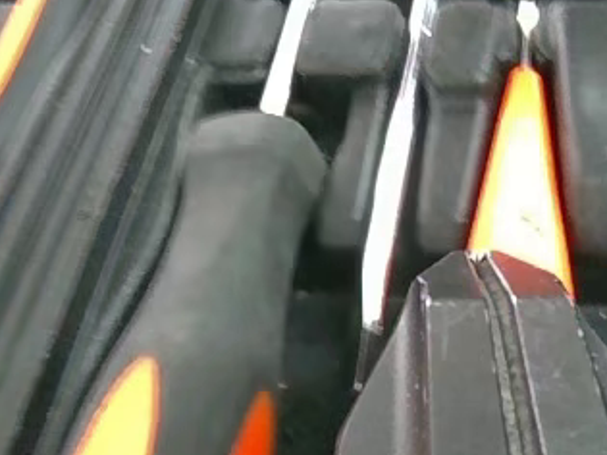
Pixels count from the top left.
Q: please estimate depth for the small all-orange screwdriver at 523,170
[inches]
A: 4.5in
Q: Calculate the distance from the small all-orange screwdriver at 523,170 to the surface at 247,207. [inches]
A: 1.7in
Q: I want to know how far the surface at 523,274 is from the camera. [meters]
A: 0.117m
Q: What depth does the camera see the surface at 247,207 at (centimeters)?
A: 11.7cm
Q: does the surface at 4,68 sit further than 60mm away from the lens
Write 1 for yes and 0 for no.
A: 1
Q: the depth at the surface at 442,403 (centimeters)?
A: 7.8cm
